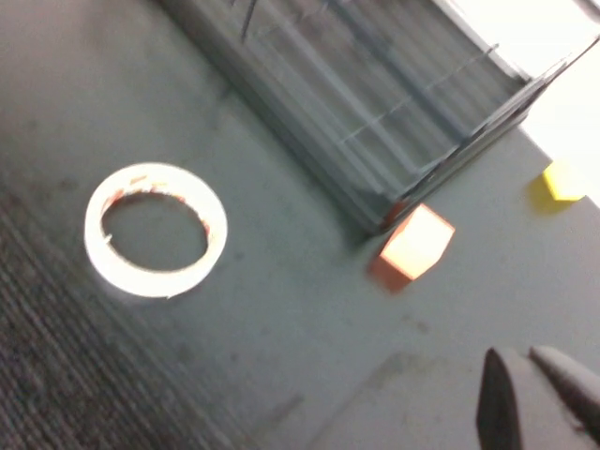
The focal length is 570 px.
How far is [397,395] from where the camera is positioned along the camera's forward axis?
425mm

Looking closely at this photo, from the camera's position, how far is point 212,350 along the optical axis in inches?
15.15

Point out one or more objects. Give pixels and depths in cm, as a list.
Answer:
- orange cube (416, 243): 45.3 cm
- tape roll (154, 229): 41.1 cm

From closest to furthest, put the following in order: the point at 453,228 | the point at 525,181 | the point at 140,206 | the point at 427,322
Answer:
the point at 140,206 < the point at 427,322 < the point at 453,228 < the point at 525,181

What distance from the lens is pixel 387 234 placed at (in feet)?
1.62

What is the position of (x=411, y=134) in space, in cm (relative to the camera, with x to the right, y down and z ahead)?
(11.0, -10.0, 55.3)

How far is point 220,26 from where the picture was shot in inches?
19.81

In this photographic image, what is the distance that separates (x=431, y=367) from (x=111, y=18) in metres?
0.39

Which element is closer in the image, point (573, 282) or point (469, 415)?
point (469, 415)

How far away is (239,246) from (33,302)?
0.15 metres

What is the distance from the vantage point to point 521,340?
49.6 centimetres

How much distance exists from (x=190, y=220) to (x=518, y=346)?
0.30 meters

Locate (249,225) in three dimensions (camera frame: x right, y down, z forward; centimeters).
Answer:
(-3.8, -0.9, 44.4)

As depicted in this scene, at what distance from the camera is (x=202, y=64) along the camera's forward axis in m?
0.50

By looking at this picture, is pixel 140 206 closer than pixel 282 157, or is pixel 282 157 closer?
pixel 140 206

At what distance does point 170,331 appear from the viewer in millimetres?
379

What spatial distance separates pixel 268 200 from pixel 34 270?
181mm

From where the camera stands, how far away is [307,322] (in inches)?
16.68
